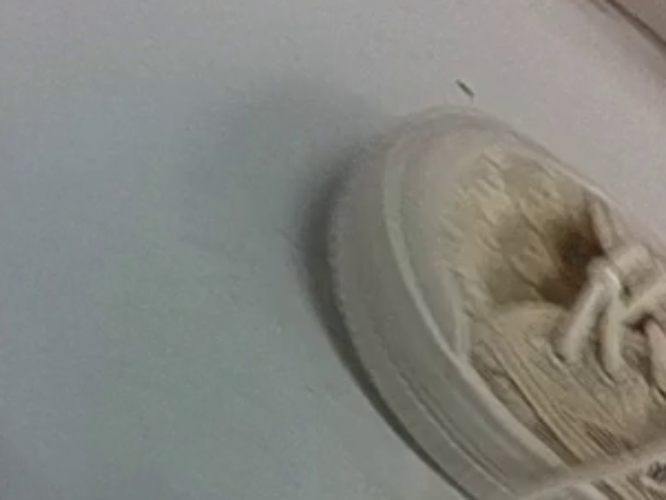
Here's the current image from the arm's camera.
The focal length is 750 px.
Query: What's the distance to the point at 206,388 from the camera position? (Unit: meters) A rough figure will do. Reply in plain English.
Result: It's about 0.24 m away.
Query: Distance of the point at 563,186 from the lens? (Unit: meters) A rough figure will do. Reply in plain English.
Result: I'd say 0.23 m.
Query: What depth would a depth sensor at the camera report for the point at 467,91? (Unit: meters) A rough figure will do. Reply in plain English.
Result: Maybe 0.31 m.
Query: Could you tell me how far apart the point at 271,147 and the point at 523,74 really are? (Unit: meters) A rough figure will do. Reply in plain English.
Result: About 0.12 m.
Query: Checking: how far is the point at 9,120 from my camera right now? (Unit: meters) A rough figure will do. Reply in plain English.
Result: Close to 0.28 m.
Query: What's the depth to the point at 18,330? (Unit: meters) A rough figure will do. Reply in plain English.
Result: It's 0.24 m away.
Query: So how far is the point at 563,186 from the point at 9,120? (Unit: meters) A rough figure will do. Reply in plain English.
Result: Approximately 0.21 m.
Query: What depth would a depth sensor at the camera report for the point at 271,147? (Unit: meters) A rough figure will do. Reply in plain English.
Result: Roughly 0.28 m.
